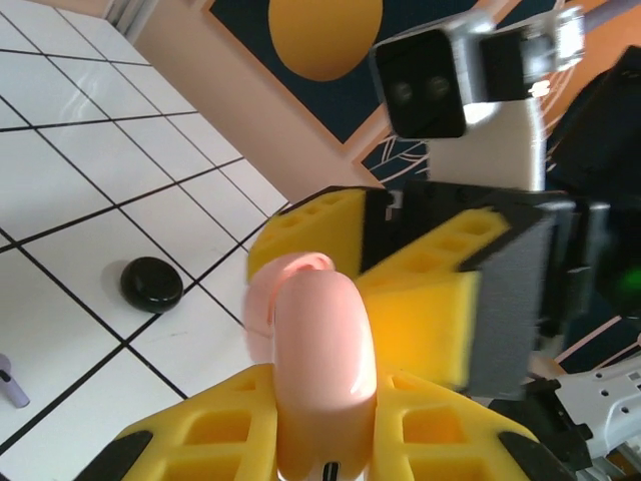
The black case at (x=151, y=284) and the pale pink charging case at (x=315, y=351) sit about 26.6 centimetres from each other.
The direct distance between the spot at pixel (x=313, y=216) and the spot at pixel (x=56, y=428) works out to 19.0 centimetres.
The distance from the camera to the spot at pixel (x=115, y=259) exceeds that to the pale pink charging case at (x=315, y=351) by 24.8 centimetres.
